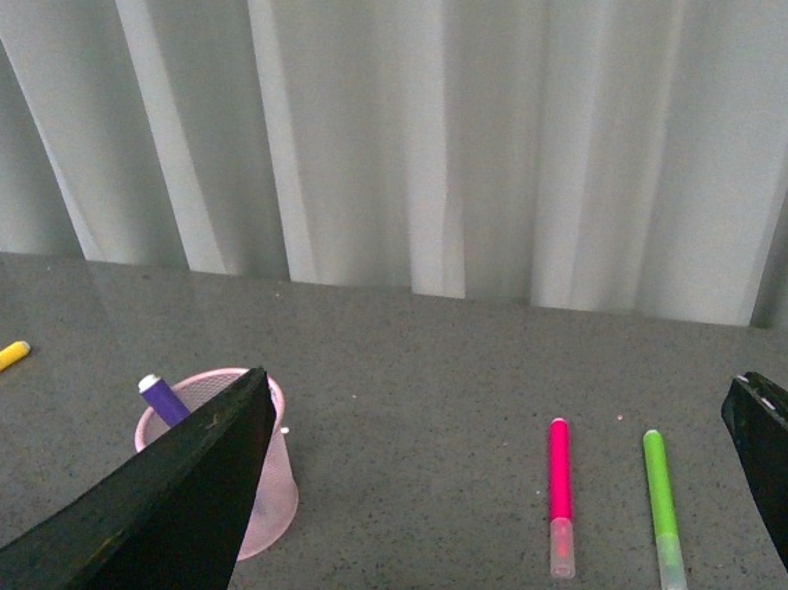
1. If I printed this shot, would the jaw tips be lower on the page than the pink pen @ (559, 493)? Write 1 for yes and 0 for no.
0
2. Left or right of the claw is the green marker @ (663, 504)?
right
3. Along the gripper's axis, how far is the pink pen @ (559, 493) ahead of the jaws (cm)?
18.9 centimeters
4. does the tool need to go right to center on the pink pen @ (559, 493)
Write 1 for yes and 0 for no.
1
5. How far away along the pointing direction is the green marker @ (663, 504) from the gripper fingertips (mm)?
177 millimeters
